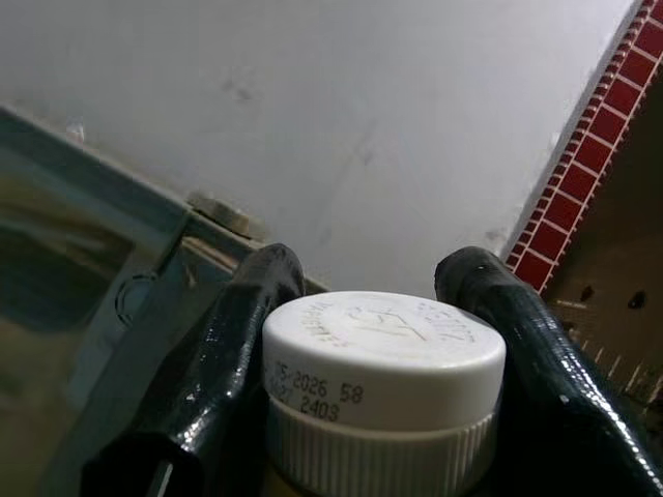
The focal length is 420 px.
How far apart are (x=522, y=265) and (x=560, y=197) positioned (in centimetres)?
11.4

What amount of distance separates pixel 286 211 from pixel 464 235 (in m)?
0.27

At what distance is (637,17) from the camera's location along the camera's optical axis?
2.150 feet

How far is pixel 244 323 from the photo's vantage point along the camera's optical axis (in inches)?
2.61

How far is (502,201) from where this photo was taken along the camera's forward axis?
61.5 centimetres

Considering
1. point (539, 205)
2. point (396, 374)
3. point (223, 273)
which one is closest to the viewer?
point (396, 374)

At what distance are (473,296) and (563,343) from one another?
1.9 centimetres

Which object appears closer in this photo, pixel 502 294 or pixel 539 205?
pixel 502 294

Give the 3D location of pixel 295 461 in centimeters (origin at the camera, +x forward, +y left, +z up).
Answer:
(5.8, 0.5, -3.1)

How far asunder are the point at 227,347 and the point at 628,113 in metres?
0.75

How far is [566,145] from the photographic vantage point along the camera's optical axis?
0.62 meters

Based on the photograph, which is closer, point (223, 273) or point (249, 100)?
point (223, 273)

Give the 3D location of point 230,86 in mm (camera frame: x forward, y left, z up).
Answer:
(629, 153, 235)

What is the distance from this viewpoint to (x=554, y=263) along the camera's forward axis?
60.0 centimetres

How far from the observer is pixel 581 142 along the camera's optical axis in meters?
0.61

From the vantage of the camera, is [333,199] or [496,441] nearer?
[496,441]

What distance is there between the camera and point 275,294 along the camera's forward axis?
77 millimetres

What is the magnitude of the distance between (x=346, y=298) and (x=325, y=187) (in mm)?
553

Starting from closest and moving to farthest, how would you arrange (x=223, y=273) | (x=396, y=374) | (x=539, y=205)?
(x=396, y=374)
(x=223, y=273)
(x=539, y=205)

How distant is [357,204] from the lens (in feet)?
2.04

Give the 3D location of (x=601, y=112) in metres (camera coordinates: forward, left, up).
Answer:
(0.620, -0.401, 0.194)

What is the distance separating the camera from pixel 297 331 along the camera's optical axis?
62 mm
